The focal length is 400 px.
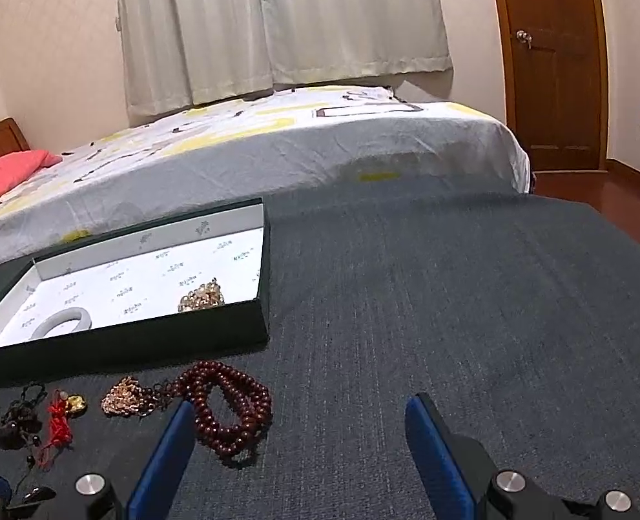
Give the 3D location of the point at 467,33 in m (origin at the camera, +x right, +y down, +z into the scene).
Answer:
(0.802, -1.248, 1.795)

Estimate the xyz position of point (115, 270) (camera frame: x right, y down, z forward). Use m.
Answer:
(-0.238, 0.008, 0.418)

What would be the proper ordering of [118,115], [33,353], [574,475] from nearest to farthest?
[574,475]
[33,353]
[118,115]

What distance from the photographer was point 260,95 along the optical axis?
74.19 inches

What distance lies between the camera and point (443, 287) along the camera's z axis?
0.968 ft

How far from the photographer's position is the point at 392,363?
232mm

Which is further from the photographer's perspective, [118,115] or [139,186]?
[118,115]

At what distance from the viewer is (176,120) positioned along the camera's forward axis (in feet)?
5.170

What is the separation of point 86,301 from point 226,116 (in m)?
0.997

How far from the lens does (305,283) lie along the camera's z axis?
12.86 inches

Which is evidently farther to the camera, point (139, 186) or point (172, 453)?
point (139, 186)

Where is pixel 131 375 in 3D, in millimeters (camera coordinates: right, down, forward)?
(-136, 81, 253)

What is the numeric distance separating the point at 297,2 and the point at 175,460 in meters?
2.053

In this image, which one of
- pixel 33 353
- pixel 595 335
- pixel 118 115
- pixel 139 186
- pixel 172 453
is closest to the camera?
pixel 172 453

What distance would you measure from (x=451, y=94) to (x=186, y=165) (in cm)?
178.5

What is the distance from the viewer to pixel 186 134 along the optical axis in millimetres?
980

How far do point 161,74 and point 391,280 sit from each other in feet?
6.537

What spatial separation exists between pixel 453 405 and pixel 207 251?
304mm

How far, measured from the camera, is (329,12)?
1.676 m

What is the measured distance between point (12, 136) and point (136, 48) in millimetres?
990

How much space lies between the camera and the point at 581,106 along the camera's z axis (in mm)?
1956

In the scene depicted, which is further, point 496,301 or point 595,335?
point 496,301

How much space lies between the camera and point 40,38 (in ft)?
5.376
